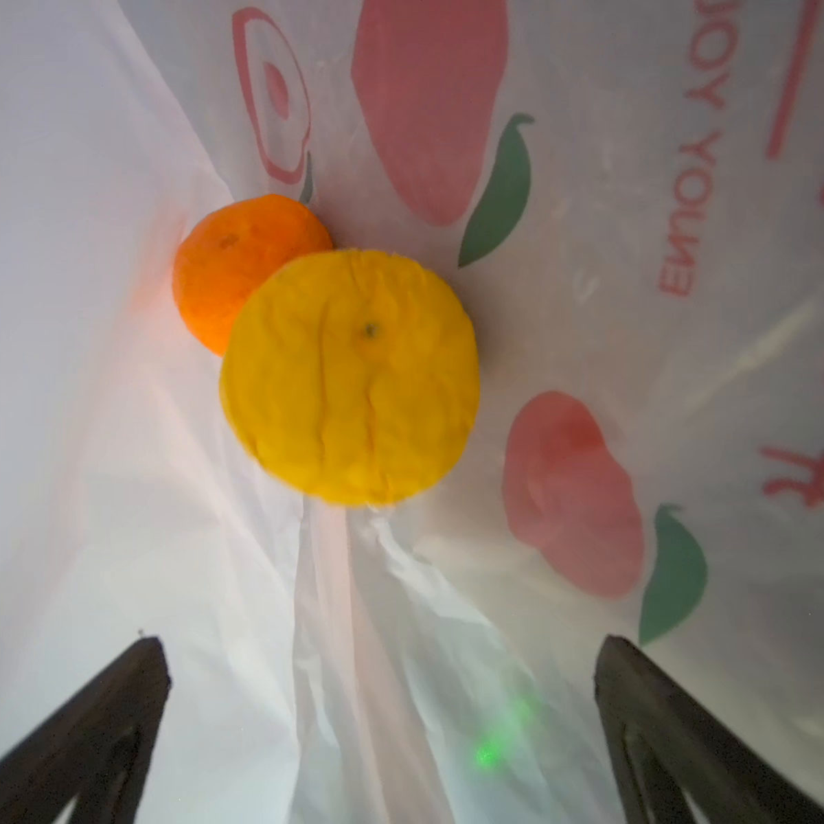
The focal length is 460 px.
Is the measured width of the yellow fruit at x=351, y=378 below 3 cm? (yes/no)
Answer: no
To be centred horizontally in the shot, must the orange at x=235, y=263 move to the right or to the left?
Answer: right
